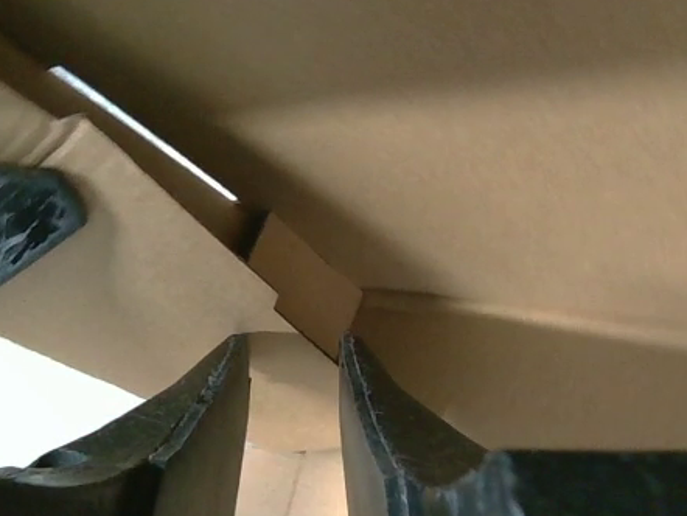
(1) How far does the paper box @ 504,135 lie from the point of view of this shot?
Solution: 113 mm.
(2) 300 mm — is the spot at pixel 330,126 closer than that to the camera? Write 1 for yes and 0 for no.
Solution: 1
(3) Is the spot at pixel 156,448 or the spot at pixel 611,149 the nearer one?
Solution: The spot at pixel 156,448.
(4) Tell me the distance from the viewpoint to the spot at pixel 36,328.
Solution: 141 mm.
